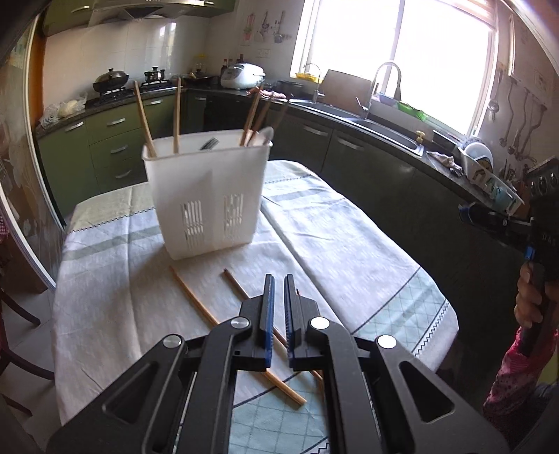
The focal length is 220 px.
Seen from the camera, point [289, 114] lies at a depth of 96 cm.
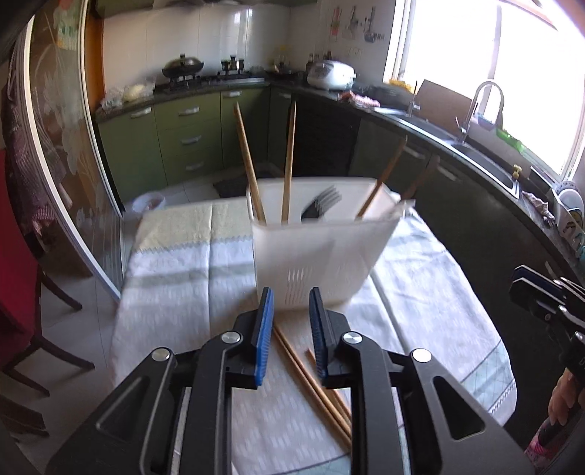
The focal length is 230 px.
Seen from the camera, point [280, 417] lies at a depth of 19 cm.
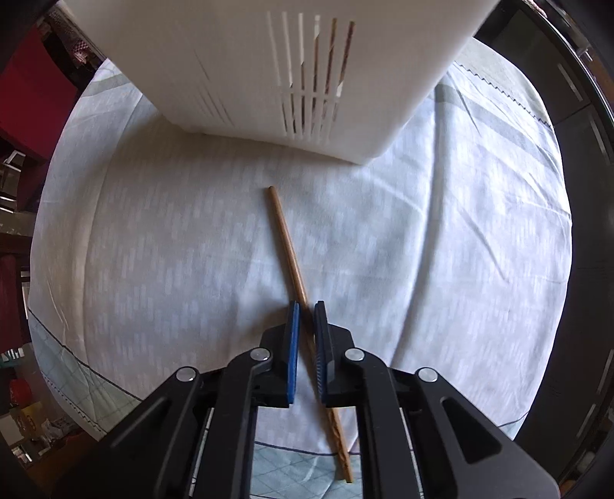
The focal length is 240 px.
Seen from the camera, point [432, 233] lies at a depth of 11 cm.
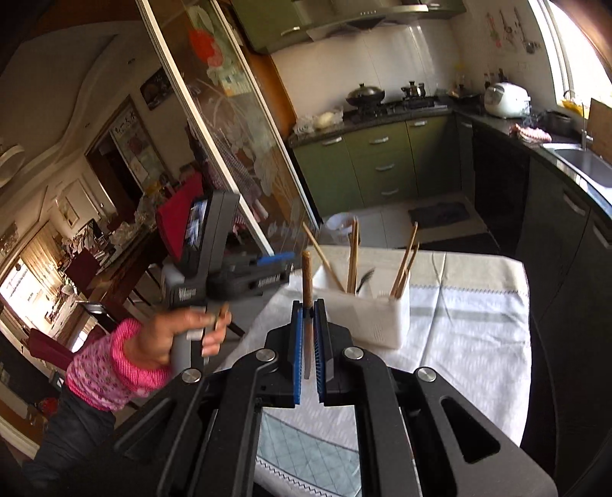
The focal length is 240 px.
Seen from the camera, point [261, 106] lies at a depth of 136 cm.
